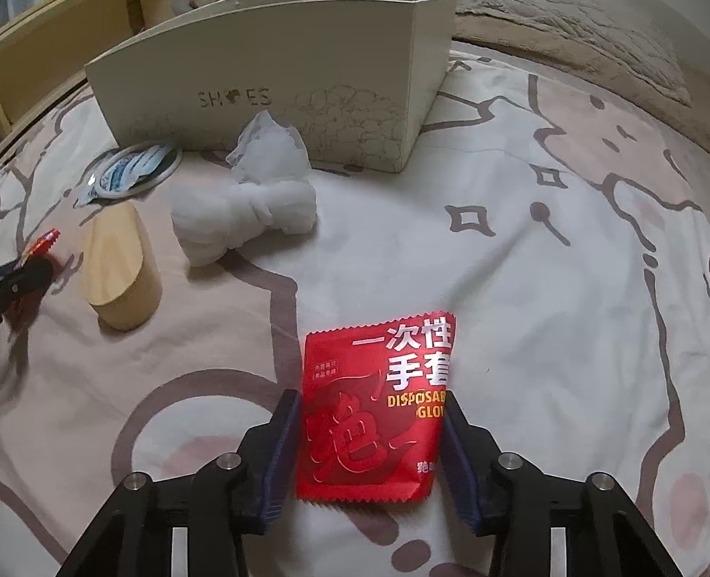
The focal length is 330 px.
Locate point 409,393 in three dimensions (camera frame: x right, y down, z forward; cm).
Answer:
(1.8, 3.4, 10.2)

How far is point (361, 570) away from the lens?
3.19 inches

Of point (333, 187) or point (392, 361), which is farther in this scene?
point (333, 187)

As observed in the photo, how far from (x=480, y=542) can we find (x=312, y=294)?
124mm

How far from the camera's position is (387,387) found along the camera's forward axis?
0.345 feet

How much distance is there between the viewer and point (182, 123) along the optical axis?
0.717ft

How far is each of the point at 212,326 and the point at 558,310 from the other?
16.5cm

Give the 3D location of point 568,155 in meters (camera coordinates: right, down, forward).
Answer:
(0.187, -0.123, 0.231)

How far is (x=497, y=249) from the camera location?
16.3 centimetres

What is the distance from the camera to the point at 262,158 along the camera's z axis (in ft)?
0.494

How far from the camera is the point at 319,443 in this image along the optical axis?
0.103 metres

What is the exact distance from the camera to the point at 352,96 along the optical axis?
0.171 m

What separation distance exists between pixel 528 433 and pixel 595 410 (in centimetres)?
3.8

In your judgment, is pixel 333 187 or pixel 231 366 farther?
pixel 333 187

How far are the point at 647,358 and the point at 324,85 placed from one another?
24.0cm

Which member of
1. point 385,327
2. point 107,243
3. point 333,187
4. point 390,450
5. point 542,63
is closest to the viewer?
point 390,450

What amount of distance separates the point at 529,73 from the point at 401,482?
450 mm

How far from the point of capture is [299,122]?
19.7 cm

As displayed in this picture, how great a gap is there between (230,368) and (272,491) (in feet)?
0.218

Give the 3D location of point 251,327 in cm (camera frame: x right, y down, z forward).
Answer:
(-4.5, 1.6, 13.7)

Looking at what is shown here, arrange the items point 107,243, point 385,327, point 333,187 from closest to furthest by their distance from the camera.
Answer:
point 385,327, point 107,243, point 333,187

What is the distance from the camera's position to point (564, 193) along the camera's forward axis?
19.7cm

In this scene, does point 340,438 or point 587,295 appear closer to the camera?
point 340,438
